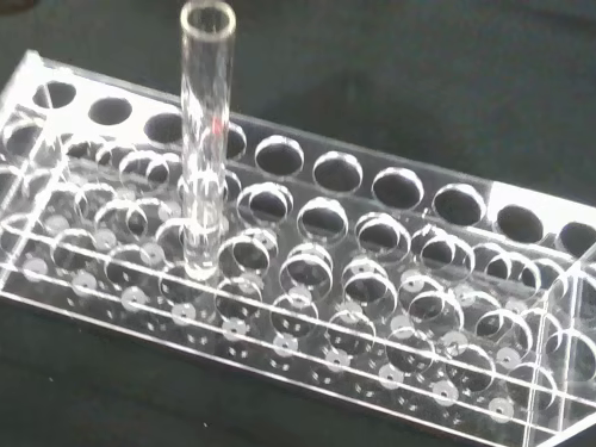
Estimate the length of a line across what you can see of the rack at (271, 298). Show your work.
Actual span ≈ 10.5 cm
Edge pixels: (252, 370), (322, 137)
Apparent span = √((322 − 252)² + (370 − 137)²) = 243 px
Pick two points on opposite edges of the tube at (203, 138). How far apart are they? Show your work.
Actual span ≈ 1.5 cm
Edge pixels: (182, 138), (227, 138)
Apparent span = 227 − 182 = 45 px
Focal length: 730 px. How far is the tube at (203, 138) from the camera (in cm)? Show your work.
Depth = focal length × actual span / apparent span = 730 × 1.5 / 45 = 24.3 cm
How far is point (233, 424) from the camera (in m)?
0.310
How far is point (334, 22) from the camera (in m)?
0.418
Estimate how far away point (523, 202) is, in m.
0.280
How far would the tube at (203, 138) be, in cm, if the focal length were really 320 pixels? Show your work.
Depth = focal length × actual span / apparent span = 320 × 1.5 / 45 = 10.7 cm
